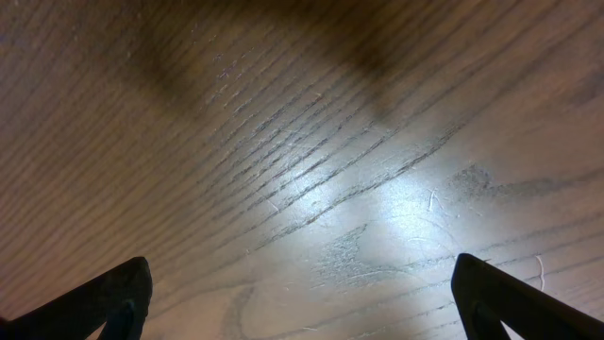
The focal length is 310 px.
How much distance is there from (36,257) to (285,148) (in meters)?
0.165

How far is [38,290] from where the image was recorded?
0.625ft

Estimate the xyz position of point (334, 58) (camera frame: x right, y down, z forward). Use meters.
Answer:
(0.013, -0.042, 0.116)

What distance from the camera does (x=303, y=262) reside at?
0.165 m

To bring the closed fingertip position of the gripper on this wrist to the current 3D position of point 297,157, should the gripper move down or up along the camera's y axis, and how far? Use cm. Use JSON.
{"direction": "up", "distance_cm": 4.0}

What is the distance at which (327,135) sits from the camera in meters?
0.131

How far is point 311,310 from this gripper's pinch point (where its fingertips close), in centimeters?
10.0

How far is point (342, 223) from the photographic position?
151 mm

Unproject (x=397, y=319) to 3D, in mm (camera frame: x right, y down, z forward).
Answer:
(59, 90, 181)

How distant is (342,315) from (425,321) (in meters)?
0.049

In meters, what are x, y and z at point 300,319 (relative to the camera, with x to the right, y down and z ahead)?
(0.001, 0.092, 0.187)

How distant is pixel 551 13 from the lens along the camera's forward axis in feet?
0.344

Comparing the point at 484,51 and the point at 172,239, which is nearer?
the point at 484,51

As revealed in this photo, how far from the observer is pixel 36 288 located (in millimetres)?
190

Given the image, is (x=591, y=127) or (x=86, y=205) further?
(x=86, y=205)

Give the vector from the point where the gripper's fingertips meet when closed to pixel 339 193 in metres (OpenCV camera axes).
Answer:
(0.019, -0.023, 0.049)

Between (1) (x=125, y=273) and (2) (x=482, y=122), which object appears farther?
(2) (x=482, y=122)

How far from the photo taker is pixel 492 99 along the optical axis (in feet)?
0.392

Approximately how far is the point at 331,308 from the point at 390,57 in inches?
5.55

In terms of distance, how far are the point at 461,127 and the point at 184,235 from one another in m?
0.143

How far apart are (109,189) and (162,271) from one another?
0.057m

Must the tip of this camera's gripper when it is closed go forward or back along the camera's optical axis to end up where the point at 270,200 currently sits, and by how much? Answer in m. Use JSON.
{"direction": "forward", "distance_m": 0.054}

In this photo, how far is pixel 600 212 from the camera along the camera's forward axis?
0.139 meters

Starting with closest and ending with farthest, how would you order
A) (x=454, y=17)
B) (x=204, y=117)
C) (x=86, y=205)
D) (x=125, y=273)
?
(x=125, y=273) → (x=454, y=17) → (x=204, y=117) → (x=86, y=205)

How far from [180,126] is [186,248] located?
0.071 metres

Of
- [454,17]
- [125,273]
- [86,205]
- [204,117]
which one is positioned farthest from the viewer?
[86,205]

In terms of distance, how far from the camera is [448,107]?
122 millimetres
